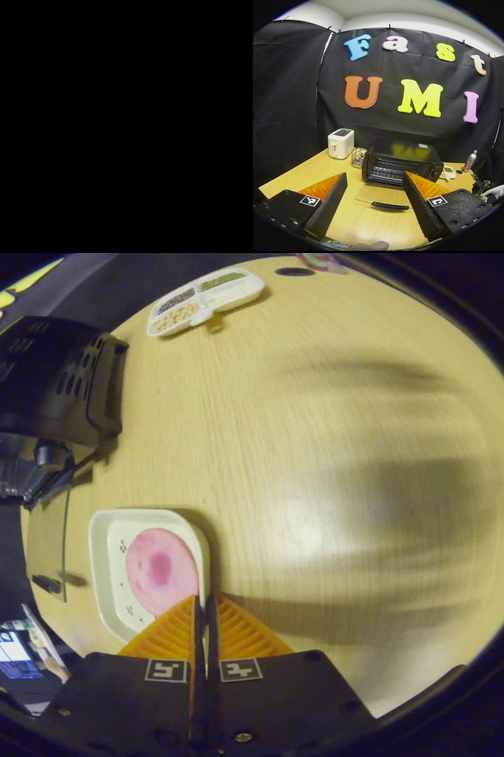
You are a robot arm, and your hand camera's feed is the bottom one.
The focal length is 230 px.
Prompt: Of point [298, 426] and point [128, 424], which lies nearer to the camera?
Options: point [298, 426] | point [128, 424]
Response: point [298, 426]

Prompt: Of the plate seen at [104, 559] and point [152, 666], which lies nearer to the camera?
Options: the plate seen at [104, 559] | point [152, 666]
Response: point [152, 666]

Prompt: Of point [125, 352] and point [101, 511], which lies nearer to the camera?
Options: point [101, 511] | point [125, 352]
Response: point [101, 511]

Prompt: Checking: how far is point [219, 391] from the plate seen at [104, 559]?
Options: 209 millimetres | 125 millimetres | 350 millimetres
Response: 209 millimetres

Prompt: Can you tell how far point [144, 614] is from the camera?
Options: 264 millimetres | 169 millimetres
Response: 169 millimetres

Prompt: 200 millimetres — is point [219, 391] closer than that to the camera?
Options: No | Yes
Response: Yes

